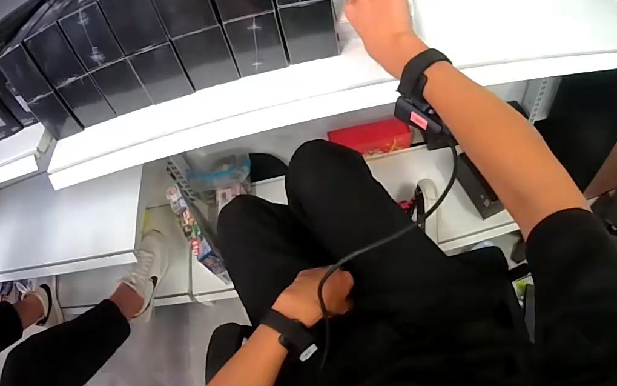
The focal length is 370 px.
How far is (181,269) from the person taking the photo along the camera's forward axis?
3.545ft

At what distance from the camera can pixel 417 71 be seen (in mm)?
362

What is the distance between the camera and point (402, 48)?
1.282 feet

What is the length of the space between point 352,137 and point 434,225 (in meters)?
0.417

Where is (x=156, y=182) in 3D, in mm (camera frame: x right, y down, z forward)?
(-439, -28, 1007)

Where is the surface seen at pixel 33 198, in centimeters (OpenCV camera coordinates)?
(-78.7, 2.2, 84.7)

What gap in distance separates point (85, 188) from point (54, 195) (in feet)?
0.391

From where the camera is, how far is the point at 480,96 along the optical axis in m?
0.314

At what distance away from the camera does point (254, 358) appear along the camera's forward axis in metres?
0.391

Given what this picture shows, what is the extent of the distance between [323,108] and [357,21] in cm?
12.7

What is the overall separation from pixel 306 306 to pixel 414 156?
0.833 metres

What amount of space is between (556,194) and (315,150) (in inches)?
16.43

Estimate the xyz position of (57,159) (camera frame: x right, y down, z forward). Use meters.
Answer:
(-0.434, -0.053, 0.530)

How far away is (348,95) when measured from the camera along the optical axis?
1.643 ft

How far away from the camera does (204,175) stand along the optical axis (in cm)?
116.0

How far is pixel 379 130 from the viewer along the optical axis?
1.186 metres

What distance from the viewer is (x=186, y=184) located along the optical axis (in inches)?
45.37
